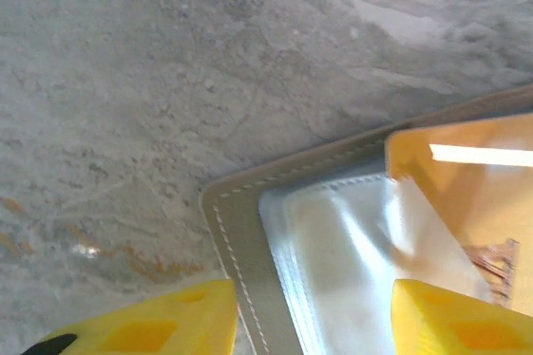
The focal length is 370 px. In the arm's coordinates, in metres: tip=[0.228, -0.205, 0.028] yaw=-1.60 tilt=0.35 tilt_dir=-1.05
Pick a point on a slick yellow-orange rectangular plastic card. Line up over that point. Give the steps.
Slick yellow-orange rectangular plastic card: pixel (513, 207)
Where the gripper would land: (304, 281)
Error right in the image ≈ 0.049 m
Error up in the image ≈ 0.022 m
Image right, in the arm's axes = (cos(yaw), sin(yaw)) = (cos(-1.60), sin(-1.60)) = (-0.029, -1.000)
Image up, in the arm's axes = (-sin(yaw), cos(yaw)) = (1.000, -0.029)
Move = error right · image right + error up · image up = 0.049 · (-0.029, -1.000) + 0.022 · (1.000, -0.029) = (0.021, -0.050) m
New position = tip + move = (0.228, -0.205) + (0.021, -0.050) = (0.249, -0.255) m
Distance to move = √(0.021² + (-0.050)²) = 0.054 m
Lined up to begin with (within 0.02 m)? 0.054 ≥ 0.02, so no
